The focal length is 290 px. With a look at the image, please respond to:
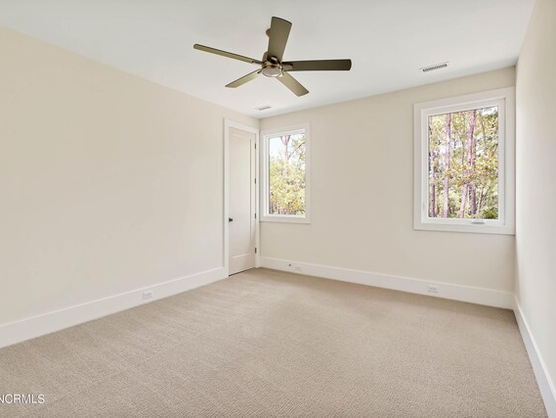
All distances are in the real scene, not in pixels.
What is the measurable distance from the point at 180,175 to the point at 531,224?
374 centimetres

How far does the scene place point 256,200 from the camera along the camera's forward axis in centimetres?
533

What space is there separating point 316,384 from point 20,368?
84.3 inches

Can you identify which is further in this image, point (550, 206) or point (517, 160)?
point (517, 160)

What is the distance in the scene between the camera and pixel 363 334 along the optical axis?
2.72 m

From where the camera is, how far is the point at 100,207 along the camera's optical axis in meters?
3.07

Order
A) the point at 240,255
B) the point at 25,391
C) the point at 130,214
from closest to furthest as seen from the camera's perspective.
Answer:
the point at 25,391 → the point at 130,214 → the point at 240,255

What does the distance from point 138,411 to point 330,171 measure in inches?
148

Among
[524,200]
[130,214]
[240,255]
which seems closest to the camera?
[524,200]

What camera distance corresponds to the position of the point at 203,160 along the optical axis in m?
4.27

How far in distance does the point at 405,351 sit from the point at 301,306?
4.05ft

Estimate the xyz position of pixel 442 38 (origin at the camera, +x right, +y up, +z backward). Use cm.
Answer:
(147, 153, -268)

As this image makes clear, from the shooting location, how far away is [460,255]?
11.8 ft

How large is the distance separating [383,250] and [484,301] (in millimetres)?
1240

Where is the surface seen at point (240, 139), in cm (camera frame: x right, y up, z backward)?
(-63, 118, -496)

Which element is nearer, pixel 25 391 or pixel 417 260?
pixel 25 391

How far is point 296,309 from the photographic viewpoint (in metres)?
3.30

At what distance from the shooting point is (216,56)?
9.61 ft

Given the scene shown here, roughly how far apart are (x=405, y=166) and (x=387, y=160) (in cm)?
25

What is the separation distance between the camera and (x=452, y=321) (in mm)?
3020

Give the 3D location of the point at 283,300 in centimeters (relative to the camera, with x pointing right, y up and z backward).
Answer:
(7, -112, -362)

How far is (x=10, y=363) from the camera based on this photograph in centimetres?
215

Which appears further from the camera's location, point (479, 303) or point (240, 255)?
point (240, 255)
